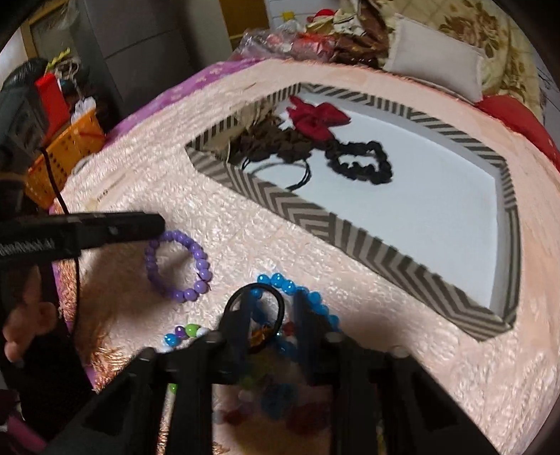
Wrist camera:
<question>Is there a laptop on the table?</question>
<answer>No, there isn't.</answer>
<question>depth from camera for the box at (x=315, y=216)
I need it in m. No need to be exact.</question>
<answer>It's about 0.14 metres away.</answer>
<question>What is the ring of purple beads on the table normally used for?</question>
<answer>Wearing as jewelry</answer>
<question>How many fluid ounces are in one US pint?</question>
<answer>16 fluid ounces</answer>
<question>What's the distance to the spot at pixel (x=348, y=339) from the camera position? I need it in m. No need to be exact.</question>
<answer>Roughly 0.07 metres.</answer>
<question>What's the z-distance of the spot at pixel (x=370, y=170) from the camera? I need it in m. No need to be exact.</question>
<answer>It's roughly 0.19 metres from the lens.</answer>
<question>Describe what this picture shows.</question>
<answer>A black gripper reaches over a cloth-covered table with beaded bracelets and a shallow striped-edged tray holding a few dark items.</answer>
